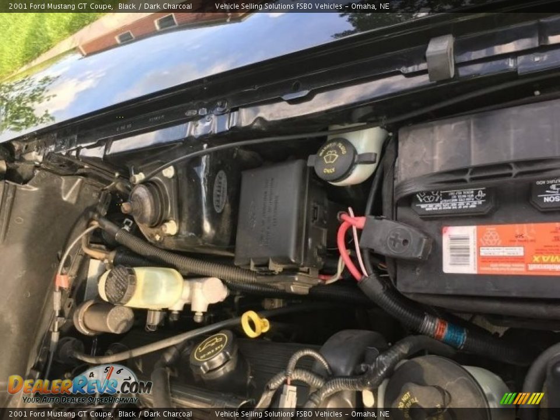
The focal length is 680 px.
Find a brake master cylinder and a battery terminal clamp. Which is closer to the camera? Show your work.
Brake master cylinder: at (159, 289), depth ≈ 99.7 cm
Battery terminal clamp: at (395, 239), depth ≈ 82.3 cm
Depths: 82.3 < 99.7
Answer: battery terminal clamp
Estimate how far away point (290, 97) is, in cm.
85.8
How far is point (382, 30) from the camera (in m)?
0.786
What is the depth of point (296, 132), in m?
0.903
